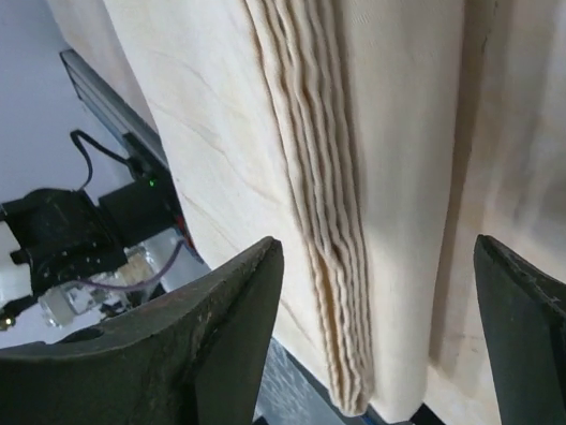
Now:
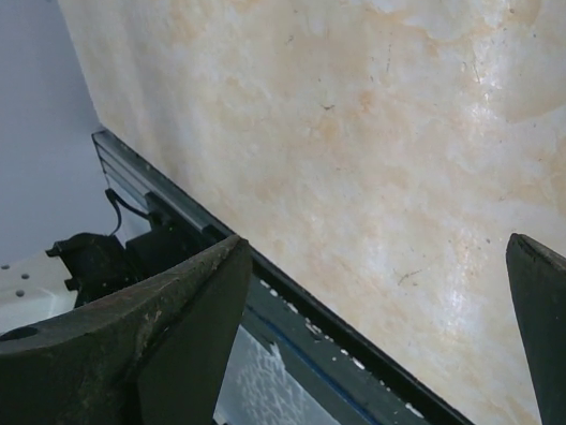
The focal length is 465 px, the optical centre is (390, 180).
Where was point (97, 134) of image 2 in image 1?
[66, 54]
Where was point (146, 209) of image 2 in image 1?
[125, 153]
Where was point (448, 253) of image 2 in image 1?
hidden
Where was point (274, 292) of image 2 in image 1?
hidden
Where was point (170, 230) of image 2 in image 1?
[151, 184]
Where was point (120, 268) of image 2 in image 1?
[84, 233]
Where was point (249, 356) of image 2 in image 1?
hidden
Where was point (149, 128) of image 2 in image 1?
[117, 58]
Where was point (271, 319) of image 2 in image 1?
hidden
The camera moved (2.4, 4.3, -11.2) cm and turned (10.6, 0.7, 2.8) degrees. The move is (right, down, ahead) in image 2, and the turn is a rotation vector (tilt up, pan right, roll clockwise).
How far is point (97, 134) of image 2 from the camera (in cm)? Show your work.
In image 1: (66, 54)
Lens distortion: too large to triangulate
Depth by eye ~ 75.6 cm
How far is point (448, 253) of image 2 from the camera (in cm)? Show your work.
In image 1: hidden, so can't triangulate
Depth by eye ~ 27.2 cm
